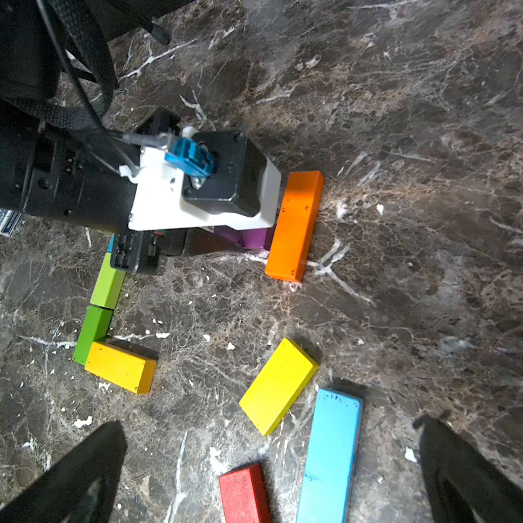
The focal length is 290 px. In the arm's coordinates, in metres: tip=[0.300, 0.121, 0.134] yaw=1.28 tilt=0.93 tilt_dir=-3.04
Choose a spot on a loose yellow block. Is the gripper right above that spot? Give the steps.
Loose yellow block: pixel (276, 386)
Spot straight below the gripper: (347, 414)
Error right in the picture ≈ -0.050 m
Error up in the picture ≈ 0.015 m
Picture right, in the arm's axes = (cos(yaw), sin(yaw)) = (cos(1.28), sin(1.28)) = (0.287, 0.958)
Picture up, in the arm's axes = (-sin(yaw), cos(yaw)) = (-0.958, 0.287)
Move = error right × picture right + error up × picture up = -0.050 × (0.287, 0.958) + 0.015 × (-0.958, 0.287) = (-0.029, -0.044) m
New position = tip + move = (0.300, 0.121) + (-0.029, -0.044) = (0.271, 0.077) m
Length of the move = √((-0.029)² + (-0.044)²) = 0.053 m
Lined up (within 0.02 m)? 0.053 ≥ 0.02, so no
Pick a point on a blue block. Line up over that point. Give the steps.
Blue block: pixel (331, 452)
Spot straight below the gripper: (347, 414)
Error right in the picture ≈ -0.012 m
Error up in the picture ≈ -0.020 m
Picture right, in the arm's axes = (cos(yaw), sin(yaw)) = (cos(1.28), sin(1.28)) = (0.287, 0.958)
Picture up, in the arm's axes = (-sin(yaw), cos(yaw)) = (-0.958, 0.287)
Move = error right × picture right + error up × picture up = -0.012 × (0.287, 0.958) + (-0.020) × (-0.958, 0.287) = (0.016, -0.017) m
New position = tip + move = (0.300, 0.121) + (0.016, -0.017) = (0.316, 0.104) m
Length of the move = √(0.016² + (-0.017)²) = 0.023 m
Lined up before the move (within 0.02 m)? 0.023 ≥ 0.02, so no
